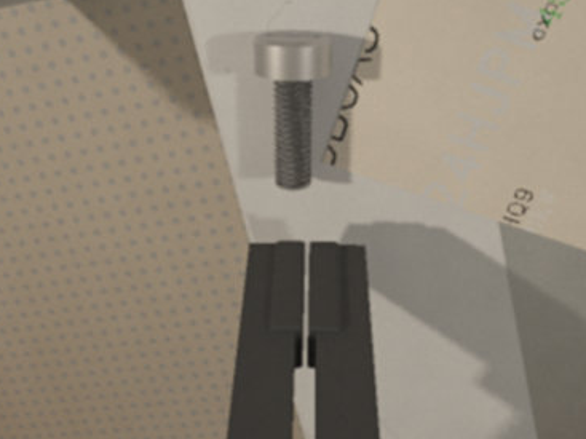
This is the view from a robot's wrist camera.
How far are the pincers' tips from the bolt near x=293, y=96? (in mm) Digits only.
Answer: 42
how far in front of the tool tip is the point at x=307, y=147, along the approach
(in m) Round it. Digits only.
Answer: 0.02
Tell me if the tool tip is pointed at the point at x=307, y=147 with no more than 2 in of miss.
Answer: yes
